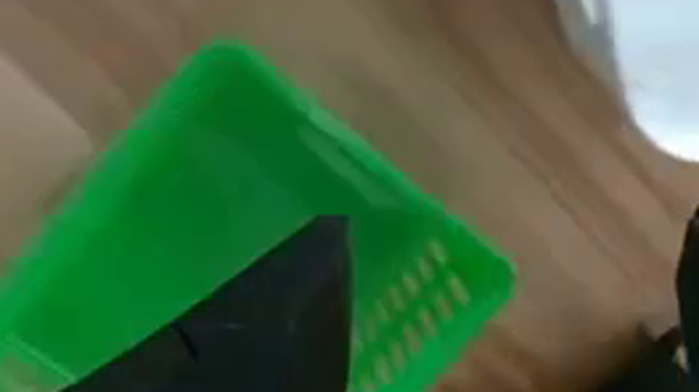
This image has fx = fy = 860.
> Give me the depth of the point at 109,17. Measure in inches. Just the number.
11.0
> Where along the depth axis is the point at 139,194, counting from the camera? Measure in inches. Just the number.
11.7
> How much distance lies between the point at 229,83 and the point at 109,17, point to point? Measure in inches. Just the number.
1.7
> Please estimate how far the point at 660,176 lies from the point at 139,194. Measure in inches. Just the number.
7.2
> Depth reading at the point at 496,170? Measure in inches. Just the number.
11.9
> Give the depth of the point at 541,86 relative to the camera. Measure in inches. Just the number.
11.5
